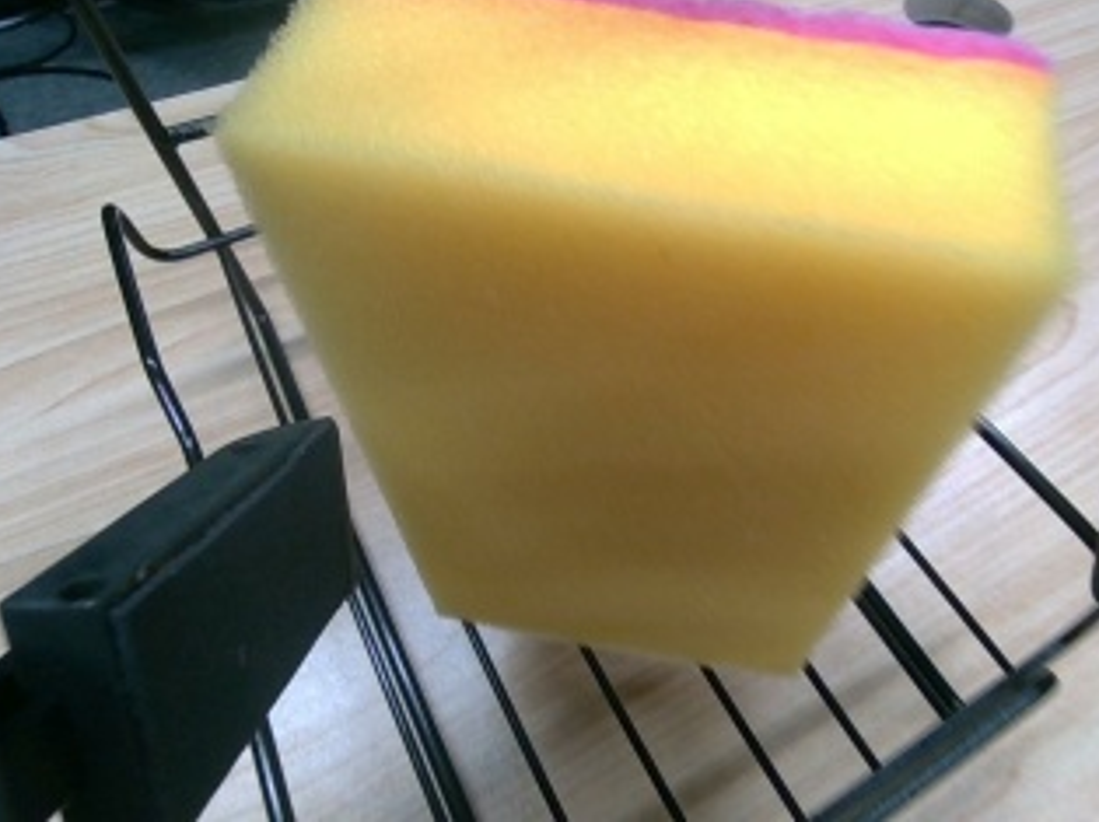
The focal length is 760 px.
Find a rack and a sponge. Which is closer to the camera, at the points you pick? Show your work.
Rack: at (971, 711), depth ≈ 13.4 cm
Sponge: at (663, 218), depth ≈ 5.8 cm
Depths: 5.8 < 13.4
Closer: sponge
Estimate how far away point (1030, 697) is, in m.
0.135
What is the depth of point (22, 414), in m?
0.207
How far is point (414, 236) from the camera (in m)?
0.064
